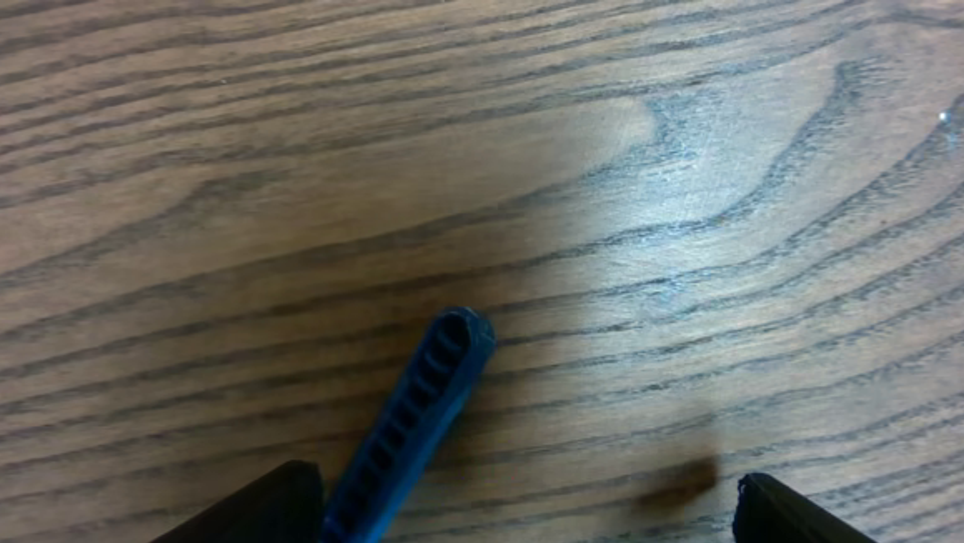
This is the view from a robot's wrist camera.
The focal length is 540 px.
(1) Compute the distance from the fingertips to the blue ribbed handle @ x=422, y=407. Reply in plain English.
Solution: The gap is 0.023 metres.
